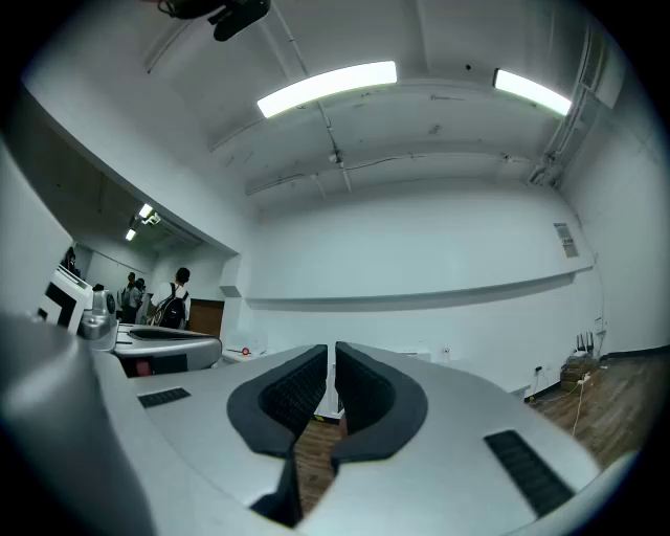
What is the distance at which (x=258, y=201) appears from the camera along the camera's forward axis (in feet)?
8.11

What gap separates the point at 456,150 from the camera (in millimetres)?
1425

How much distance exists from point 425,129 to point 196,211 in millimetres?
2975

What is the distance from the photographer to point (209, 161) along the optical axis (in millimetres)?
1627

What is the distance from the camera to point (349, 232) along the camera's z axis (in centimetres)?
194.1

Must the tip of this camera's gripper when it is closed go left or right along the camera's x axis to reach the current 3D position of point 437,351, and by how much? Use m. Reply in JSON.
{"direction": "right", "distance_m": 1.045}

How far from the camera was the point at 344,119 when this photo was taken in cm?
145.6

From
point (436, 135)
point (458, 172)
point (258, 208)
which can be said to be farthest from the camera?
point (258, 208)

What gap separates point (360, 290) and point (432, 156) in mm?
1850

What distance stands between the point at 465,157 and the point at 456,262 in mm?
1450

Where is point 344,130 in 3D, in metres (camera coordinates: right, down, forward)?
(0.134, -1.625, 1.575)

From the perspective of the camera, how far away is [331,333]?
66.85 inches

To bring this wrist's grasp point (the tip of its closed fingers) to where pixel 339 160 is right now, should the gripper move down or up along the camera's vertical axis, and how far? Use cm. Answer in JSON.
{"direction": "up", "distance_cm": 119.4}

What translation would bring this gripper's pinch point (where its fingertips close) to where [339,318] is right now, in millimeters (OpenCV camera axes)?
(73, 557, 1627)

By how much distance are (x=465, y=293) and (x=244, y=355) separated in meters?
2.48

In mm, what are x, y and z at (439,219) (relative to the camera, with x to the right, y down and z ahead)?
(1257, -543, 1654)

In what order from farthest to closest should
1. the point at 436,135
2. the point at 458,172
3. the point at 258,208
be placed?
1. the point at 258,208
2. the point at 458,172
3. the point at 436,135

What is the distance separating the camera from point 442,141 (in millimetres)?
1509

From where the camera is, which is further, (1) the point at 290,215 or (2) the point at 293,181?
(1) the point at 290,215

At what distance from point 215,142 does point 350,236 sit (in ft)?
7.43

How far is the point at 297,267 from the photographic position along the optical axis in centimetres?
197.0

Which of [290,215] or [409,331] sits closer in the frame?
[409,331]

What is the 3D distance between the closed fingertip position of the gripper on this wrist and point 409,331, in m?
1.70

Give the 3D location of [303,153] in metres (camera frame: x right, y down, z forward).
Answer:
(-0.409, -1.485, 1.840)

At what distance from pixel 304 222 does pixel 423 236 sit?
1.58 m

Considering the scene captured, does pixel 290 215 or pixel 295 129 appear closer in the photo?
pixel 295 129

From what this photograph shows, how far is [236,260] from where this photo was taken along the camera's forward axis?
2143 mm
